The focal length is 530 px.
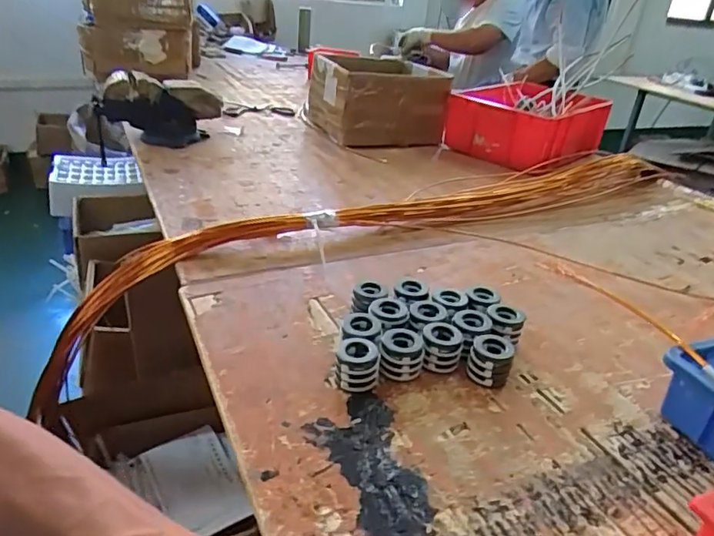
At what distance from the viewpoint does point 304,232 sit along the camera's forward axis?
91.1 centimetres

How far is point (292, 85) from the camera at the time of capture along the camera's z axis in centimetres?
239.7

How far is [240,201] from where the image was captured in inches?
41.61

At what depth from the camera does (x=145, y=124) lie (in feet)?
4.404

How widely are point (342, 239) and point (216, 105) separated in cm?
70.2

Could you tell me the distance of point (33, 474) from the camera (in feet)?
0.955

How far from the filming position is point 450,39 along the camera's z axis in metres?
2.450

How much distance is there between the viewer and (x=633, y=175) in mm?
1354

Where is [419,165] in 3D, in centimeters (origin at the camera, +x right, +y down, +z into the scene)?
(16.0, -26.1, 135.5)

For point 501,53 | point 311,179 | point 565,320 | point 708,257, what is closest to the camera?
point 565,320

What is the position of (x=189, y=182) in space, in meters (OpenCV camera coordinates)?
(-0.352, -0.179, 1.115)

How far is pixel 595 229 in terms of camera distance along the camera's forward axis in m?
1.098

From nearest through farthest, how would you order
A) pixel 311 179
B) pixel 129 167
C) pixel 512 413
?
pixel 512 413 → pixel 311 179 → pixel 129 167

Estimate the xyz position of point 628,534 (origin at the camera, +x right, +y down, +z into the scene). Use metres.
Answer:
(0.235, 0.231, 0.460)

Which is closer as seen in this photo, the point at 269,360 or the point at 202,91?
the point at 269,360

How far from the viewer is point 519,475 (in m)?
0.505

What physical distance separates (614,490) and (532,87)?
1.572 meters

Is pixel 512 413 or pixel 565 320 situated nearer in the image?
pixel 512 413

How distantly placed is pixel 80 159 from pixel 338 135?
47.93 inches

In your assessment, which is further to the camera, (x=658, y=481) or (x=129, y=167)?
(x=129, y=167)

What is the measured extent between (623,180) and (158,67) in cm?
169.2

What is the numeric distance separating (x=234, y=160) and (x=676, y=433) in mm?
1049

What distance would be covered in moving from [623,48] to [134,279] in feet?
5.511
